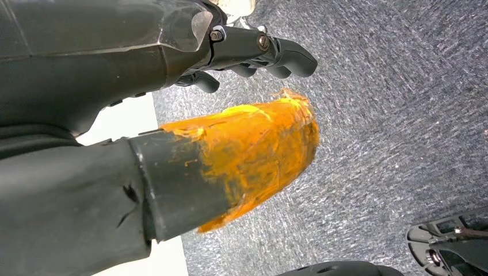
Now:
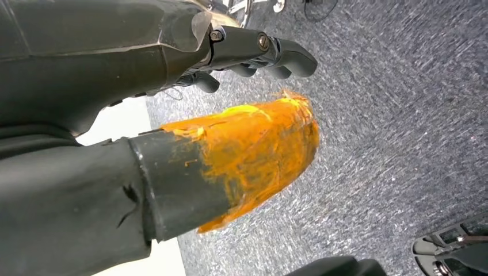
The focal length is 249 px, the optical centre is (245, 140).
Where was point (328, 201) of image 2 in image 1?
[327, 182]
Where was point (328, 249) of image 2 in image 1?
[322, 228]
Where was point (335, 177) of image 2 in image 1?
[337, 159]
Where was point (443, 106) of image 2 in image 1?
[460, 96]
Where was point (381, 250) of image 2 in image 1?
[375, 233]
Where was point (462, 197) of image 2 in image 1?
[465, 190]
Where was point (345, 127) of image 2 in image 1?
[353, 110]
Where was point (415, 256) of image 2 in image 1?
[409, 242]
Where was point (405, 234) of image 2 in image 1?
[401, 220]
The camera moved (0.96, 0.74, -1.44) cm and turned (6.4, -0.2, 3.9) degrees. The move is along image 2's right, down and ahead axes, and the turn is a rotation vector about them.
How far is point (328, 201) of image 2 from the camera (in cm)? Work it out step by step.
Same point in image 1: (327, 182)
Lens distortion: small
Without the rotation = (327, 182) rotated by (-6.4, 0.2, -3.9) degrees = (334, 205)
Parallax in x = 334 − 328 = 6 px, too small to triangulate
Estimated depth ≈ 59.6 cm
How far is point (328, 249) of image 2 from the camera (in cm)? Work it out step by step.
Same point in image 1: (322, 228)
Lens distortion: small
Without the rotation = (322, 228) rotated by (-6.4, 0.2, -3.9) degrees = (334, 255)
Parallax in x = 334 − 328 = 6 px, too small to triangulate
Estimated depth ≈ 59.1 cm
